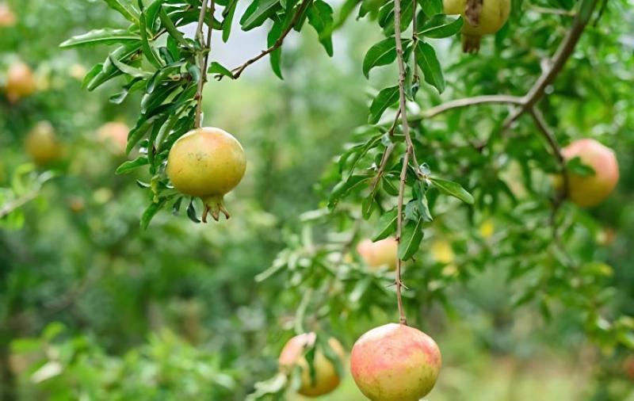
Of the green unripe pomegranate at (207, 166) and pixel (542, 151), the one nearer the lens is the green unripe pomegranate at (207, 166).
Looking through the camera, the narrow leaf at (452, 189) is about 0.939 metres away.
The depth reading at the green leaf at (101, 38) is 0.975 metres.
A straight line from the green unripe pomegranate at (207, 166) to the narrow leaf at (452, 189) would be 0.207 metres long.
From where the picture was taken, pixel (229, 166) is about 0.917 metres away.
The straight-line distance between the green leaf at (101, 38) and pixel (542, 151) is 0.688 metres.
